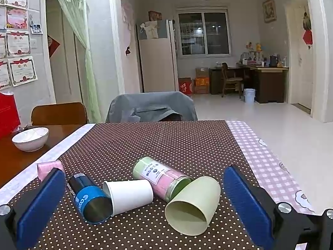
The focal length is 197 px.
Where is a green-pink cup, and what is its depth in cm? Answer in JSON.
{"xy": [159, 179], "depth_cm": 37.6}
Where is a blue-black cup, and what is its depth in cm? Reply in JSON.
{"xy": [90, 198], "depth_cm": 32.0}
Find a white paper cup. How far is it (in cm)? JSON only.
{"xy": [129, 196], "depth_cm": 34.6}
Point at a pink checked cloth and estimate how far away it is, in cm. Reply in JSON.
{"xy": [274, 167], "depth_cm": 42.7}
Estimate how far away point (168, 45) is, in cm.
377.1
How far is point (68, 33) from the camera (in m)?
2.293
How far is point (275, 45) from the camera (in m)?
3.477
